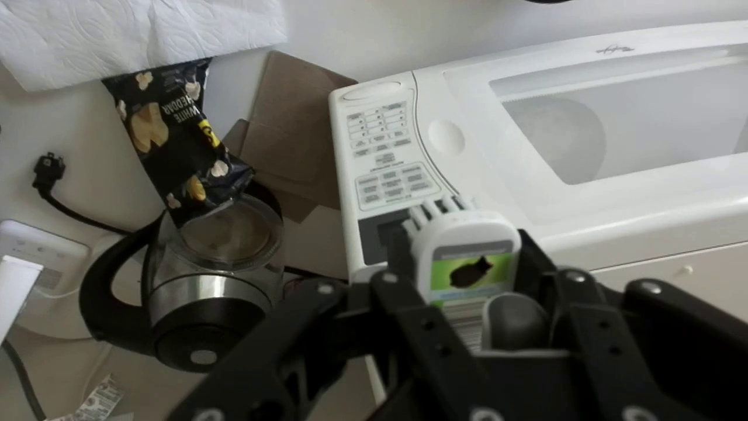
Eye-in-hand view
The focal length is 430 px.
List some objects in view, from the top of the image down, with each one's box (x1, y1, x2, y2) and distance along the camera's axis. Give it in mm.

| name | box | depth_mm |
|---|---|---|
| white paper towel | [0, 0, 286, 91] | 415 |
| white microwave | [330, 21, 748, 320] | 475 |
| brown cardboard piece | [238, 51, 356, 218] | 549 |
| black popcorn bag | [102, 58, 254, 227] | 445 |
| brown cardboard piece | [222, 119, 317, 223] | 628 |
| black power plug | [32, 152, 65, 192] | 497 |
| white plastic device | [403, 195, 521, 349] | 149 |
| white plastic device | [0, 220, 89, 315] | 604 |

